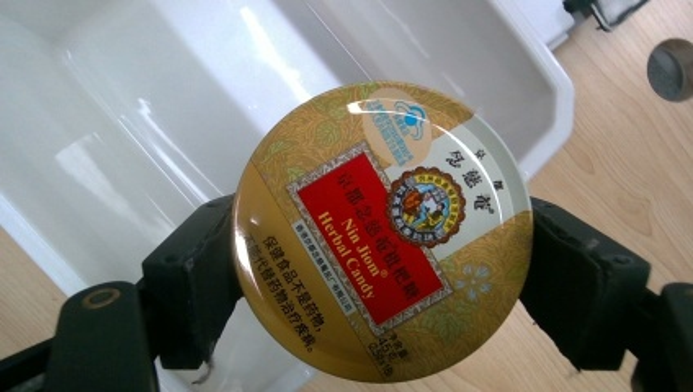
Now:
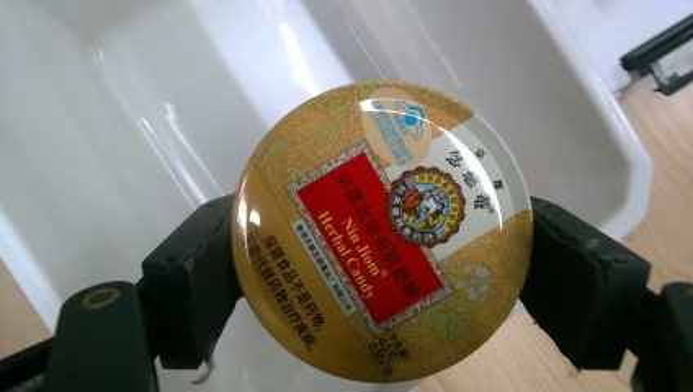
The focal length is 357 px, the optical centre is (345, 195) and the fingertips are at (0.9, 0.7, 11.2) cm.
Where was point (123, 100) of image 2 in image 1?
[99, 100]
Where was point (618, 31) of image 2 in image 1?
out of view
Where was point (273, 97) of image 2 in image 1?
[247, 87]
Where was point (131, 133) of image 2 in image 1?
[114, 131]
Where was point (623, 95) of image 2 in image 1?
[571, 37]
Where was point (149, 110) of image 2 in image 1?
[126, 107]
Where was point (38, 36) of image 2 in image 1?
[3, 41]
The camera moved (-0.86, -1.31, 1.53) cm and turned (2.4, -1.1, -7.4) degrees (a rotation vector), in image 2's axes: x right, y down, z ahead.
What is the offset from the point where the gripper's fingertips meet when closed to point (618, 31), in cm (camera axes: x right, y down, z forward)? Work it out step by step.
Match in image 1: out of view, so can't triangulate
Estimated depth ≈ 23.7 cm
Right of the camera ≈ 18.3 cm
Down from the camera ≈ -11.0 cm
From the fingertips = (right, down, depth) − fingertips = (18.3, -11.0, 23.7) − (0.9, 0.7, 11.2) = (17.4, -11.7, 12.5) cm
Is that point where the fingertips would close? no
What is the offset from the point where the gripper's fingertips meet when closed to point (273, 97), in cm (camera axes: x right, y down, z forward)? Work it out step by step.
Match in image 1: (247, 87)
Lens distortion: small
With the camera's turn undone = (247, 87) rotated by (-2.4, 1.1, 7.4) degrees = (269, 93)
Disparity in x = 269 − 273 = -4 px, too small to triangulate
Estimated depth ≈ 22.9 cm
Right of the camera = (x − centre x) × depth / focal length = (273 − 345) × 22.9 / 357 = -4.6 cm
Down from the camera = (y − centre y) × depth / focal length = (97 − 195) × 22.9 / 357 = -6.3 cm
From the fingertips = (right, down, depth) − fingertips = (-4.6, -6.3, 22.9) − (0.9, 0.7, 11.2) = (-5.5, -7.0, 11.7) cm
Is that point where the fingertips would close? no
